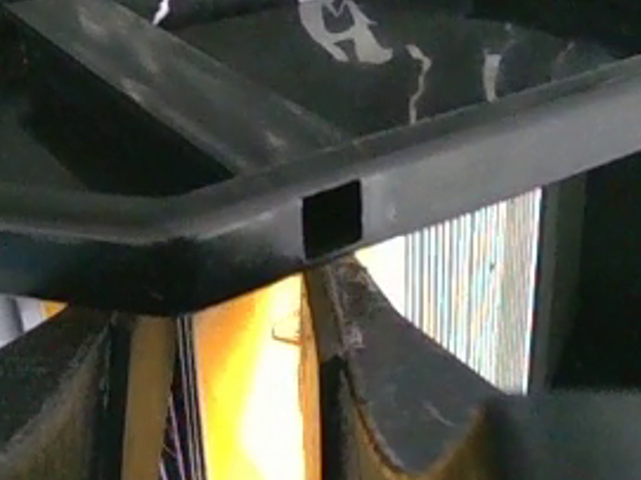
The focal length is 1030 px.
Which is closer: the surface at <606, 190>, the surface at <299, 211>? Use a full sentence.
Of the surface at <606, 190> and the surface at <299, 211>, nearest the camera position is the surface at <299, 211>.

depth of the surface at <159, 50>
Use a full sentence.
The photo places the surface at <159, 50> at a depth of 13.2cm.

In this picture, how far from the camera is the surface at <206, 282>? Use a full sentence.
The depth of the surface at <206, 282> is 9.4cm.

How long would a straight line from the surface at <206, 282> to the surface at <249, 197> be? Use a full sentence.
The vector from the surface at <206, 282> to the surface at <249, 197> has a length of 0.9cm.

Where along the depth axis is the surface at <415, 336>, counting from the camera? Use a full sentence.
The surface at <415, 336> has a depth from the camera of 10.2cm.

Work out how far the surface at <249, 197> is from the camera's viewpoint. Use a full sentence.
In camera coordinates, the surface at <249, 197> has a depth of 9.5cm.

What's the camera depth reading for the surface at <355, 400>? Use a full sentence.
The camera sees the surface at <355, 400> at a depth of 8.6cm.

